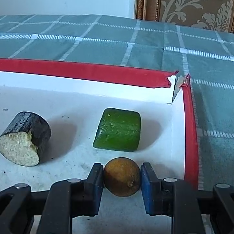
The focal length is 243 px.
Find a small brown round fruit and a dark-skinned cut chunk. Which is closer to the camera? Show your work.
Small brown round fruit: at (122, 177), depth ≈ 12.7 cm
Dark-skinned cut chunk: at (26, 138), depth ≈ 15.7 cm
Compare the depths: 12.7 < 15.7
Closer: small brown round fruit
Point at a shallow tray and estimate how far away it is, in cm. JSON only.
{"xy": [190, 129], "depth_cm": 17.1}
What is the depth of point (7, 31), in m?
0.45
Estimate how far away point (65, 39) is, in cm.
40.3
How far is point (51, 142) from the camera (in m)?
0.20
